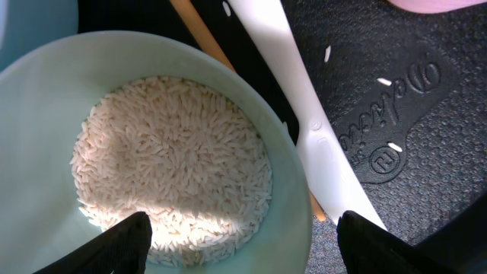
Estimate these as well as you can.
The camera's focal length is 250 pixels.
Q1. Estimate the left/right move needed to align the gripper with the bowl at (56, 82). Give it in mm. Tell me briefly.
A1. 65mm to the left, approximately.

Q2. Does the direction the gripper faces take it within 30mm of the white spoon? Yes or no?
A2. no

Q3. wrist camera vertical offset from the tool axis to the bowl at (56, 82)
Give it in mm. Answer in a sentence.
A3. Move 52mm up.

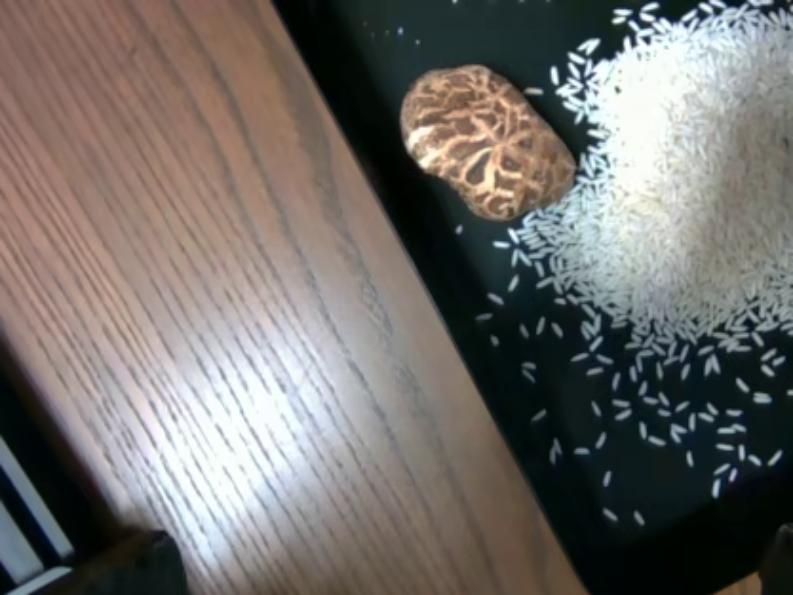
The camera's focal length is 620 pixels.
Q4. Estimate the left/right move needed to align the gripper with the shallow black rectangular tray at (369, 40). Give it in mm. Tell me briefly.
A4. 38mm to the left, approximately.

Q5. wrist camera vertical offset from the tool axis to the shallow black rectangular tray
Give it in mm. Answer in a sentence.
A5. Move 72mm up.

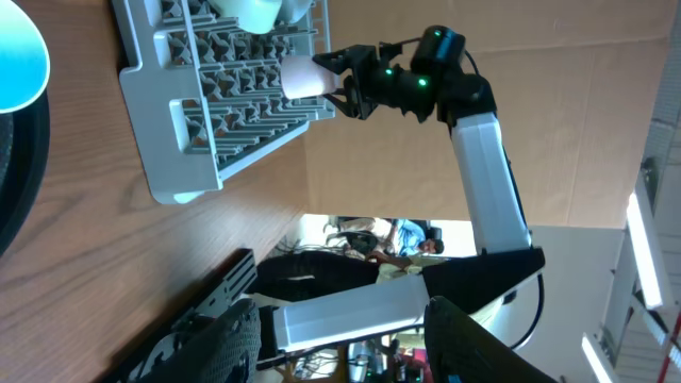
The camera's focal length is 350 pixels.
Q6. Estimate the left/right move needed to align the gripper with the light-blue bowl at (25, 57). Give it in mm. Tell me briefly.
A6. 214mm to the left, approximately.

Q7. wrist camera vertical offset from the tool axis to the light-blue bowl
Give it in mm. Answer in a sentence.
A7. Move 51mm up.

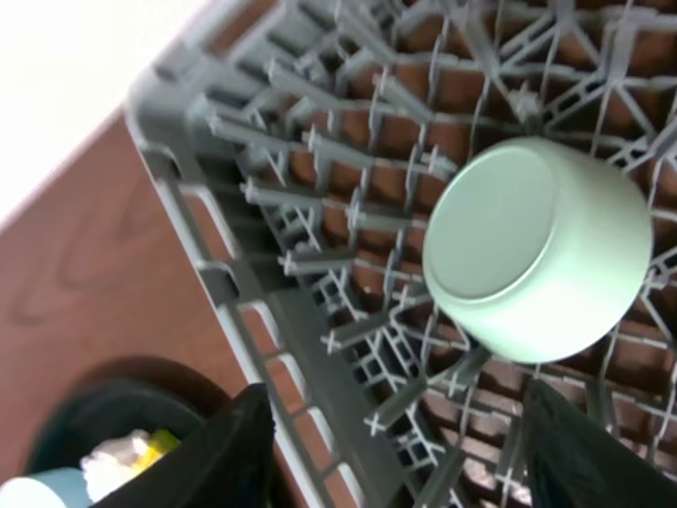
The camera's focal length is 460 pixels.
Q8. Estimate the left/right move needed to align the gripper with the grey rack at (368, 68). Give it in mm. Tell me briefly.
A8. 24mm to the left, approximately.

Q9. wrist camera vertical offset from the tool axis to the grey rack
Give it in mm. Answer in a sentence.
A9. Move 54mm up.

